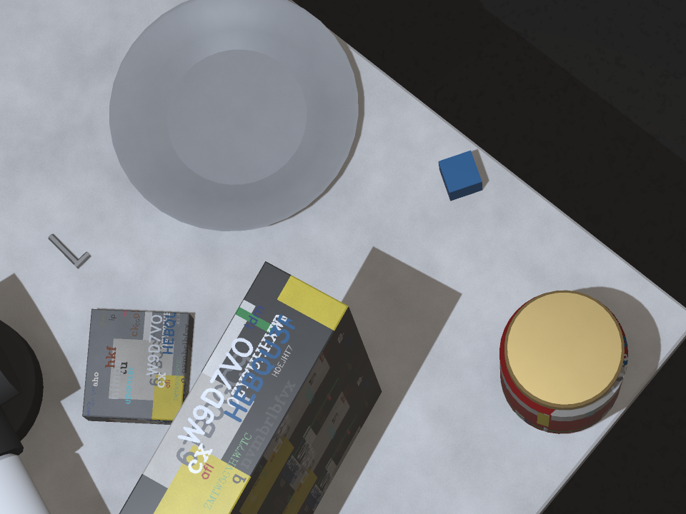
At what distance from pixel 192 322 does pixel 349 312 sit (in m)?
0.332

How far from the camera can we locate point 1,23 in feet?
5.302

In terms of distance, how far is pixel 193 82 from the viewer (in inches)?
62.58

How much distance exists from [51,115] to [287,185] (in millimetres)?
191

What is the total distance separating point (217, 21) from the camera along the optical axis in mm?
1588

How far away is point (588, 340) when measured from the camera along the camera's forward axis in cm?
141.6

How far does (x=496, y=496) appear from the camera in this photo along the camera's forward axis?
1508 millimetres

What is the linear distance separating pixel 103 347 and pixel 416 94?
0.992m

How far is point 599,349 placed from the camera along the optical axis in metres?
1.414

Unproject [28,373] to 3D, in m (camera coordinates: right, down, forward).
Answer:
(-0.226, 0.083, 1.519)

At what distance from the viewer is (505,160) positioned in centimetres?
242.6

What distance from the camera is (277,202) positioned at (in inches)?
61.09

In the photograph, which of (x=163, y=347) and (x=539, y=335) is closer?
(x=539, y=335)

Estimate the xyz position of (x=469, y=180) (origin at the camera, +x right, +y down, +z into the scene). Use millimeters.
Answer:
(92, -55, 1534)

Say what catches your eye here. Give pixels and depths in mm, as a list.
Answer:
- jar (562, 361): 1414 mm
- block (460, 175): 1536 mm

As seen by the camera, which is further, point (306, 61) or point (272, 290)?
point (306, 61)

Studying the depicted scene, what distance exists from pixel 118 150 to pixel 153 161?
0.090 feet

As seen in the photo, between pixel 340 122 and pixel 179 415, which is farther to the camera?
pixel 340 122
